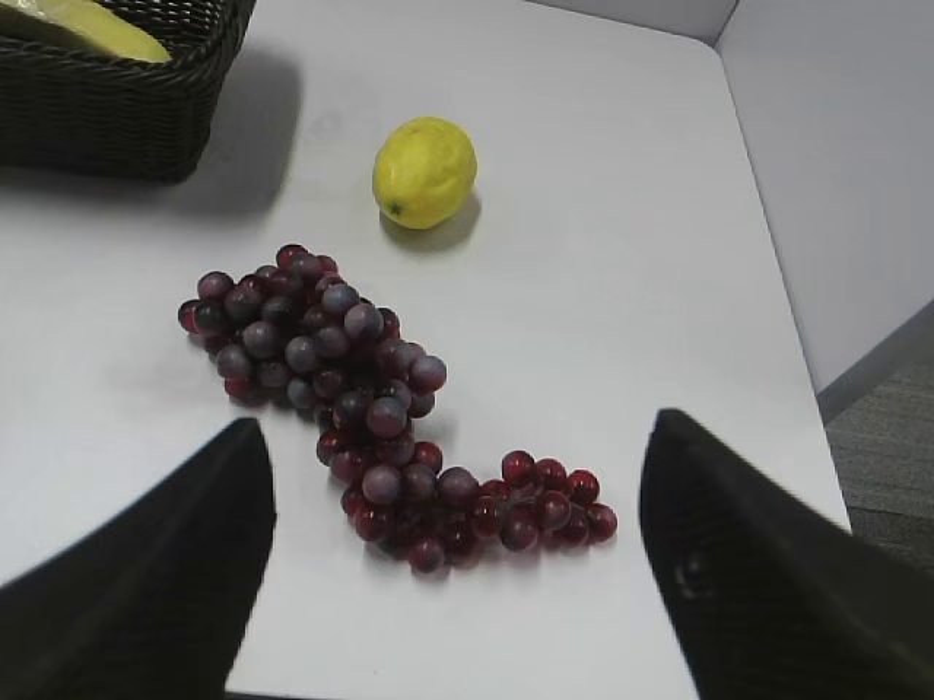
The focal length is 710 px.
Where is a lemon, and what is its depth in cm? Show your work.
Position in the image: (426, 174)
Endpoints: (425, 117), (425, 229)
Apparent size = 229 - 117 = 112 px
Actual size ≈ 6.5 cm
Distance from the camera = focal length * actual size / apparent size = 710 * 6.5 / 112 = 41.2 cm
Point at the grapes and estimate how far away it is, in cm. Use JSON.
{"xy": [365, 401], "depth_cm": 31.1}
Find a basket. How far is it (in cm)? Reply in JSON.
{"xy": [108, 102], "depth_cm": 36.2}
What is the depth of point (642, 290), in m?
0.429
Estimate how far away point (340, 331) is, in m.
0.318
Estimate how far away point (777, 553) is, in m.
0.080
